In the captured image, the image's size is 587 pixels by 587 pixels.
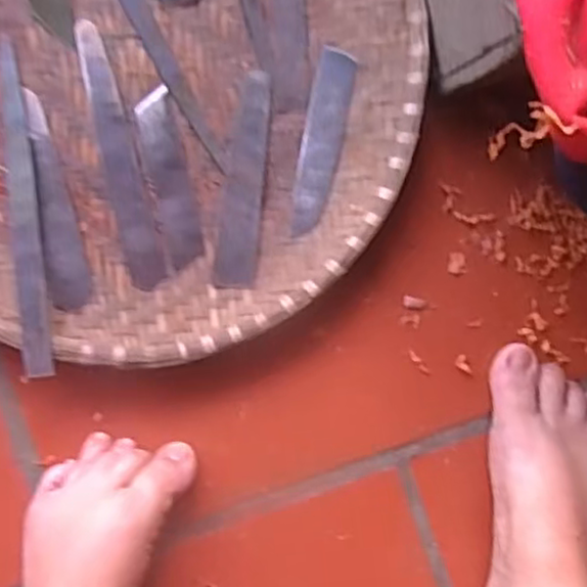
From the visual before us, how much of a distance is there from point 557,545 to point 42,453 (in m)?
0.303

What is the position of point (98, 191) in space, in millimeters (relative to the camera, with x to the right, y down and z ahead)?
(-117, -61, 420)

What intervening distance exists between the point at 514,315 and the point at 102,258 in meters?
0.257

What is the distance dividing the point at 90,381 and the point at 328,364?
0.146 metres

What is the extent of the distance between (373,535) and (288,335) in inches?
5.45

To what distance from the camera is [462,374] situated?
0.451 metres

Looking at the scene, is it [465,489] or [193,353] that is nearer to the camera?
[193,353]

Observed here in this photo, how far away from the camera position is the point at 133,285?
16.70 inches

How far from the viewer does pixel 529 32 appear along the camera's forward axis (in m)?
0.288

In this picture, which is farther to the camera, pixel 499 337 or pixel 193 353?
pixel 499 337

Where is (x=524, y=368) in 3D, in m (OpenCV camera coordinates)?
(0.141, 0.046, 0.443)

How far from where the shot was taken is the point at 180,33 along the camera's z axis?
0.415 meters

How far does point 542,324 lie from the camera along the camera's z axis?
0.454 meters

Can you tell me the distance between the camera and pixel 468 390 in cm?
45.2

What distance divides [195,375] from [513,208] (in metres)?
0.223

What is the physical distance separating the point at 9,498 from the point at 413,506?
9.87 inches

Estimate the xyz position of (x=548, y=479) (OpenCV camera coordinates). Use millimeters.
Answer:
(148, 107, 422)

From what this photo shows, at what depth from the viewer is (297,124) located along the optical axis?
16.77 inches

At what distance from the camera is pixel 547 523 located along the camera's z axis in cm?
41.1

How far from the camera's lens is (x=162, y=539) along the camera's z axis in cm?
44.0
